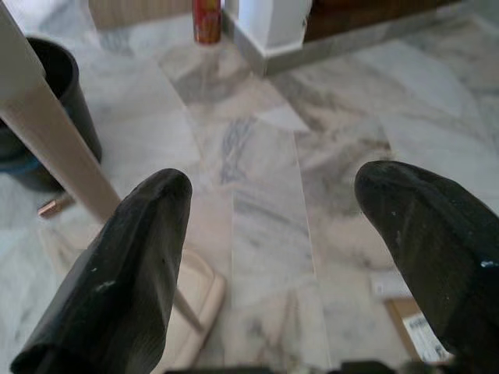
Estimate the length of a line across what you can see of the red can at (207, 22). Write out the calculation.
Physical span ≈ 9.7 cm
Opposite edges: (193, 22), (221, 22)
Apparent span = 221 - 193 = 28 px
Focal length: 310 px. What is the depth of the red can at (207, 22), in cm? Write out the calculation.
Distance = focal length × physical span / apparent span = 310 × 9.7 / 28 = 107.4 cm
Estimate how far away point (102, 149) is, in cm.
88.9
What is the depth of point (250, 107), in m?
1.029
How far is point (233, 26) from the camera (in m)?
1.138
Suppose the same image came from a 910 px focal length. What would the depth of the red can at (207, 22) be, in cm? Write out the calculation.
Distance = focal length × physical span / apparent span = 910 × 9.7 / 28 = 315.2 cm
